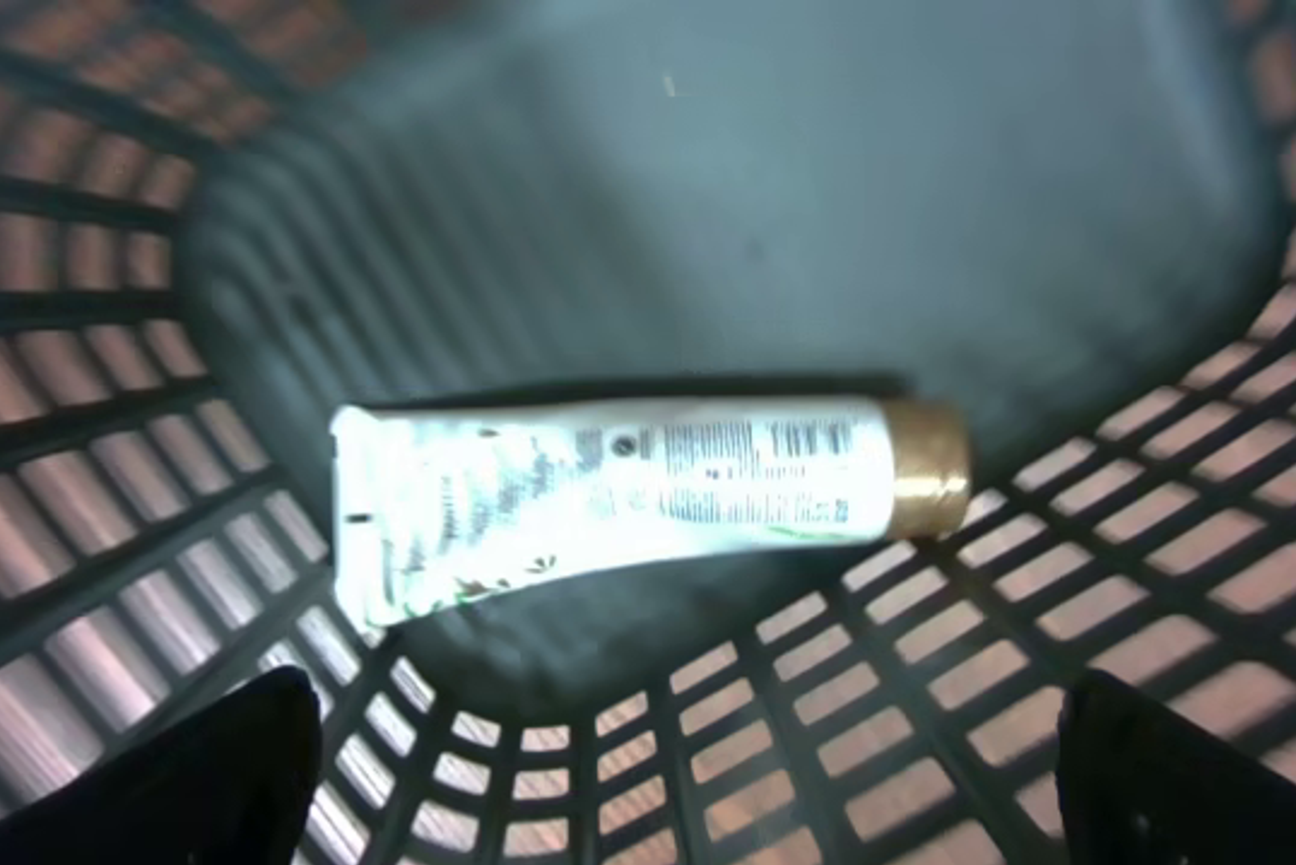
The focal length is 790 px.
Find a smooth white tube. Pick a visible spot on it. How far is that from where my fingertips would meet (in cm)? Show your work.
Where the fingertips would meet: at (670, 713), depth: about 9.5 cm
Smooth white tube: at (629, 492), depth: about 25.1 cm
Ahead = object depth - fingertip depth = 25.1 - 9.5 = 15.6 cm
Right of the fingertips: about -1.5 cm
Down from the fingertips: about -1.6 cm
Distance = sqrt(ahead^2 + right^2 + down^2) = sqrt(15.6^2 + (-1.5)^2 + (-1.6)^2) = 15.8 cm
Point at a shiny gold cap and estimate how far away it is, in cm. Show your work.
Pixel: (928, 466)
Edges: (925, 399), (931, 539)
Size in pixels = sqrt((931 - 925)^2 + (539 - 399)^2) = 140 px
Physical size: about 4.7 cm
Distance = focal length * physical size / size in pixels = 790 * 4.7 / 140 = 26.5 cm
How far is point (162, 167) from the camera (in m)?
0.23
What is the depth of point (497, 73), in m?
0.26
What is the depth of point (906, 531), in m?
0.26
